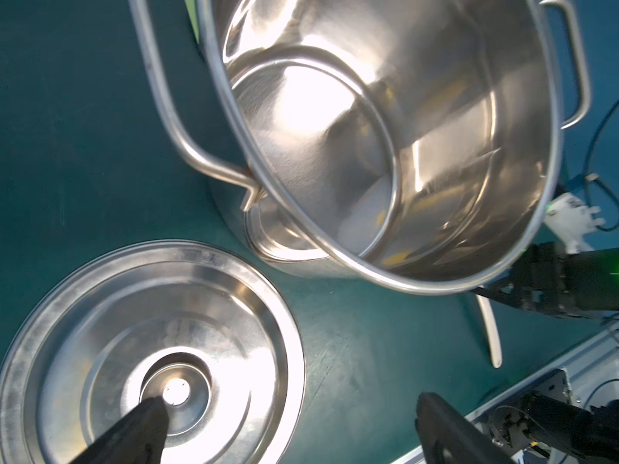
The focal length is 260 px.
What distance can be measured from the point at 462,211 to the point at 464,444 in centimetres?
23.1

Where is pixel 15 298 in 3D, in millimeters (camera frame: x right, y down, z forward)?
(-244, 51, 197)

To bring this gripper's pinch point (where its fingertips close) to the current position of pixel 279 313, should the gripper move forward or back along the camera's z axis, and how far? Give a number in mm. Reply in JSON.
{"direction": "forward", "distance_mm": 179}

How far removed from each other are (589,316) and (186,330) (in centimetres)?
38.4

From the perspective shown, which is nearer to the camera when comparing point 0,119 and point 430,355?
point 0,119

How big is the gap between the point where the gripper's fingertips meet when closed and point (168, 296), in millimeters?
191

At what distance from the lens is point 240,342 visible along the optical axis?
0.256 metres

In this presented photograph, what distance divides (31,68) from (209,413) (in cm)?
33.3

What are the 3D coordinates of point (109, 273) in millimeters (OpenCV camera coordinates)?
(-179, 35, 220)

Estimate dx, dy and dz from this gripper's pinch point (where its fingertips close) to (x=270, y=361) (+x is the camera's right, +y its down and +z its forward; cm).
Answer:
(-3.6, 7.5, 17.5)

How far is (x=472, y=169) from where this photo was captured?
0.266 metres

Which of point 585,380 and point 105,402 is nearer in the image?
point 105,402

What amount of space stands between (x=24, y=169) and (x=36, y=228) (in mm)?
49

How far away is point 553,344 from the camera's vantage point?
468 mm

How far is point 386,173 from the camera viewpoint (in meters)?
0.346

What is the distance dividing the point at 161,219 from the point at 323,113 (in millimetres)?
212

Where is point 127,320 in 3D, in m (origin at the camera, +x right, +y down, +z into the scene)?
(-0.164, 0.074, 0.221)

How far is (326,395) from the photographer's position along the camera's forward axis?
11.76 inches

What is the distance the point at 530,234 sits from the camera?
18.5cm

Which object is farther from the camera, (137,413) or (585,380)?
(585,380)

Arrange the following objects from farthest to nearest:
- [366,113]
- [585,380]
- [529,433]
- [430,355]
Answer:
[585,380]
[529,433]
[430,355]
[366,113]

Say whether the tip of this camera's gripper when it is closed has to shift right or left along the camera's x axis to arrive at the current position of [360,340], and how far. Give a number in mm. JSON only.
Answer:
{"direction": "right", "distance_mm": 68}

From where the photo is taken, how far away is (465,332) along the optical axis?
1.282 feet

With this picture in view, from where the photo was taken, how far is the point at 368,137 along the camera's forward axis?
0.340 metres

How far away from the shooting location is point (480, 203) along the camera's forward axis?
24.9 cm

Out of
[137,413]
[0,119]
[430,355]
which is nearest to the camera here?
[137,413]

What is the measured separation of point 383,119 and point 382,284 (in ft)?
0.850
